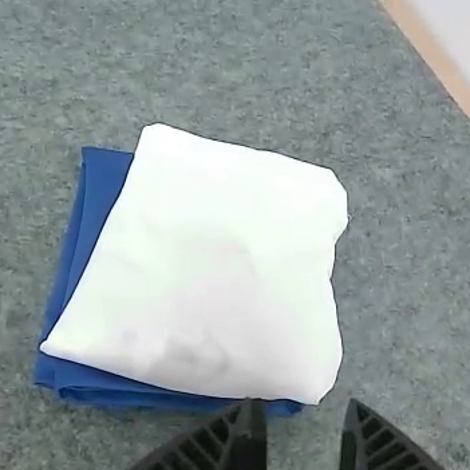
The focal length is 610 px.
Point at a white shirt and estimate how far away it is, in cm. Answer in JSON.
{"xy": [212, 284], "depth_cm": 29.5}
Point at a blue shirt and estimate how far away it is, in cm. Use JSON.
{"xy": [91, 209], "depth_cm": 31.0}
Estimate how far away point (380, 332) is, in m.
0.355
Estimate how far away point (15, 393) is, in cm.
28.5
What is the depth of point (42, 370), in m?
0.276
